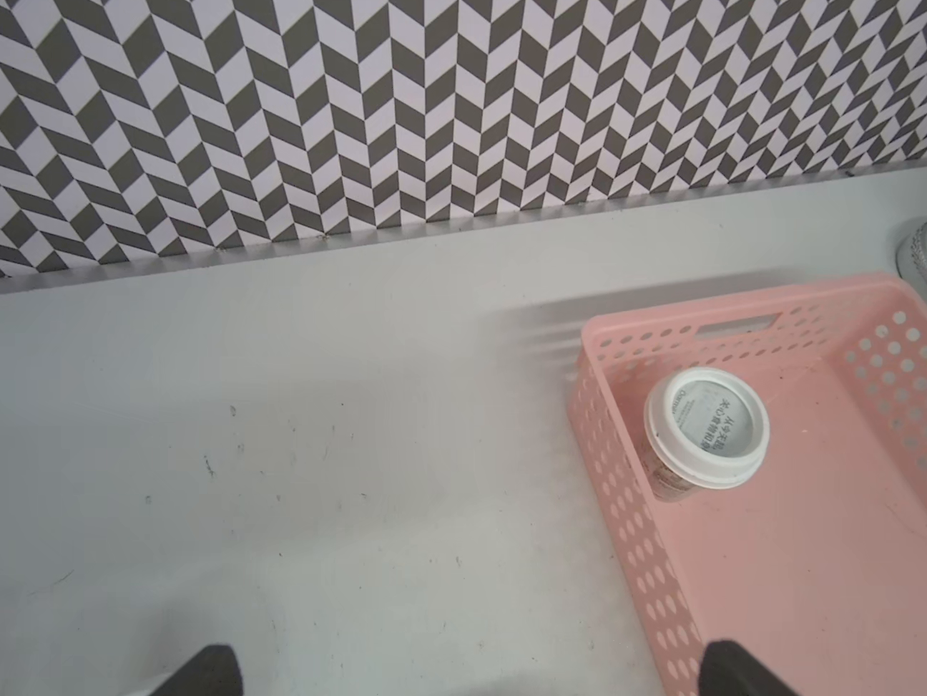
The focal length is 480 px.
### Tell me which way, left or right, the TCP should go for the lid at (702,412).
Right.

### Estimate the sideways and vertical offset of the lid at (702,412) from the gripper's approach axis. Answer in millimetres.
160 mm right; 64 mm down.

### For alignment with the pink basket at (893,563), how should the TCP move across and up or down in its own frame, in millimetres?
311 mm right; 168 mm down.

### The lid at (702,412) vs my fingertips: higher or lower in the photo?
Higher.

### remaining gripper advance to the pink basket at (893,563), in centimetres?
17.9 cm.

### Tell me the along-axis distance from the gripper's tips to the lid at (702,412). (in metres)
0.194 m.

